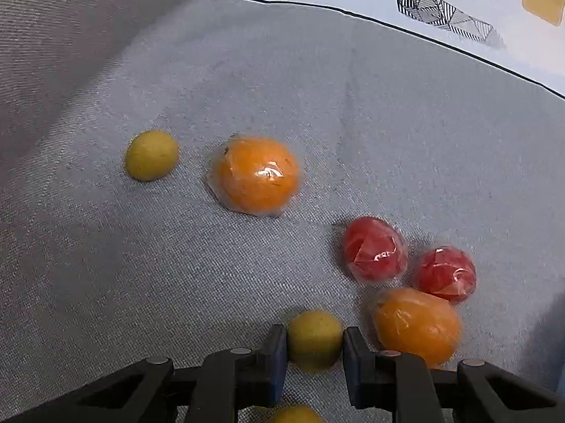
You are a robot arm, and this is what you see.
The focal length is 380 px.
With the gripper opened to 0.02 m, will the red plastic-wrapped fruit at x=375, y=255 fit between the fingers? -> No
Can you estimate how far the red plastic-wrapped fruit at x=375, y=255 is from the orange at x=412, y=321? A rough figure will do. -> 0.03 m
